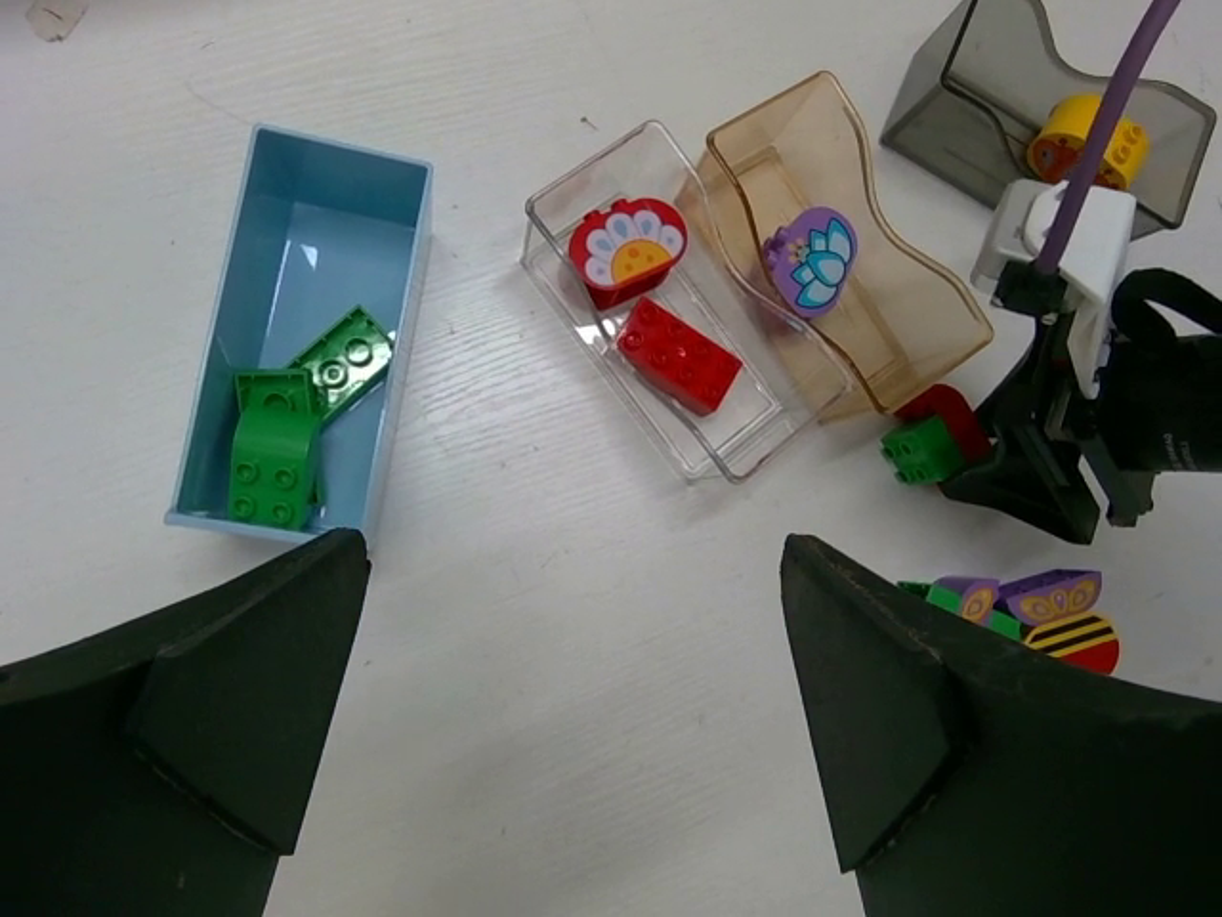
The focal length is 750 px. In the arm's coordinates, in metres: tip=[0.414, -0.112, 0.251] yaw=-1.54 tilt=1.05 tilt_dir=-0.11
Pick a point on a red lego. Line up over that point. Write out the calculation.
Red lego: pixel (684, 363)
Where the gripper would land: (486, 565)
Offset right in the image: about 0.096 m
Offset up in the image: about 0.103 m
Image right, in the arm's axes = (cos(yaw), sin(yaw)) = (cos(-1.54), sin(-1.54)) = (0.031, -1.000)
Image up, in the arm's axes = (-sin(yaw), cos(yaw)) = (1.000, 0.031)
Move = offset right * image right + offset up * image up = 0.096 * (0.031, -1.000) + 0.103 * (1.000, 0.031) = (0.106, -0.093) m
Goal = tip + move = (0.414, -0.112) + (0.106, -0.093) = (0.520, -0.205) m
Distance to move = sqrt(0.106^2 + (-0.093)^2) = 0.141 m
Lined up before moving (within 0.02 m)? 0.141 >= 0.02, so no
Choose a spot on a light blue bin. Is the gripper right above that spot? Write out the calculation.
Light blue bin: pixel (329, 237)
Where the gripper would land: (486, 565)
Offset right in the image: about -0.083 m
Offset up in the image: about 0.163 m
Image right, in the arm's axes = (cos(yaw), sin(yaw)) = (cos(-1.54), sin(-1.54)) = (0.031, -1.000)
Image up, in the arm's axes = (-sin(yaw), cos(yaw)) = (1.000, 0.031)
Move = offset right * image right + offset up * image up = -0.083 * (0.031, -1.000) + 0.163 * (1.000, 0.031) = (0.160, 0.088) m
Goal = tip + move = (0.414, -0.112) + (0.160, 0.088) = (0.574, -0.024) m
Distance to move = sqrt(0.160^2 + 0.088^2) = 0.183 m
Lined up (within 0.02 m)? 0.183 >= 0.02, so no
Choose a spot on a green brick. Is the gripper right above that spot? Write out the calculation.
Green brick: pixel (923, 453)
Where the gripper would land: (486, 565)
Offset right in the image: about 0.228 m
Offset up in the image: about 0.059 m
Image right, in the arm's axes = (cos(yaw), sin(yaw)) = (cos(-1.54), sin(-1.54)) = (0.031, -1.000)
Image up, in the arm's axes = (-sin(yaw), cos(yaw)) = (1.000, 0.031)
Move = offset right * image right + offset up * image up = 0.228 * (0.031, -1.000) + 0.059 * (1.000, 0.031) = (0.066, -0.226) m
Goal = tip + move = (0.414, -0.112) + (0.066, -0.226) = (0.480, -0.338) m
Distance to move = sqrt(0.066^2 + (-0.226)^2) = 0.235 m
Lined up (within 0.02 m)? 0.235 >= 0.02, so no
